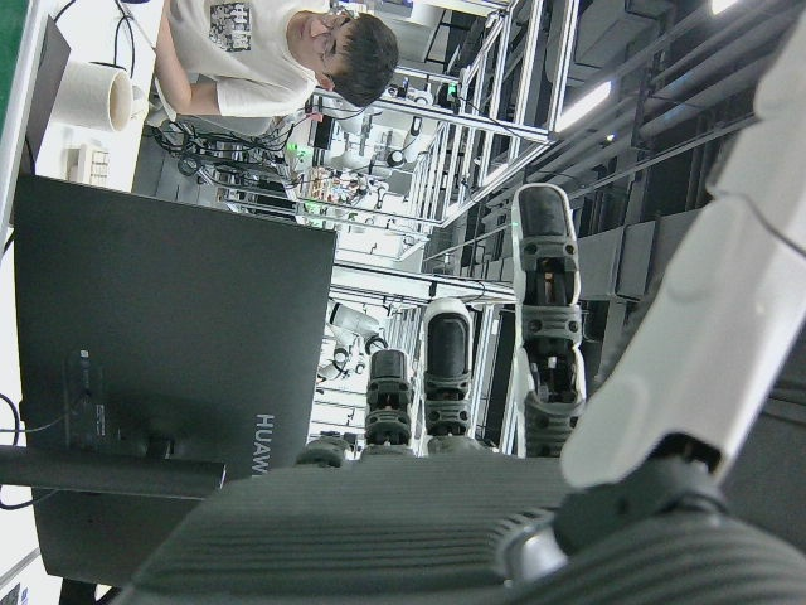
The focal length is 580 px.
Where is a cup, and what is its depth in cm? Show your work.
Pixel: (93, 97)
Edge pixels: (89, 127), (100, 64)
Apparent size = √((100 − 89)² + (127 − 64)²) = 64 px
Real size ≈ 8.5 cm
Distance = focal length × real size / apparent size = 580 × 8.5 / 64 = 77.0 cm
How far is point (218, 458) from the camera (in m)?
0.666
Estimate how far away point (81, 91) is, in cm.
75.6
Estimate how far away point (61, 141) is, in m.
0.831
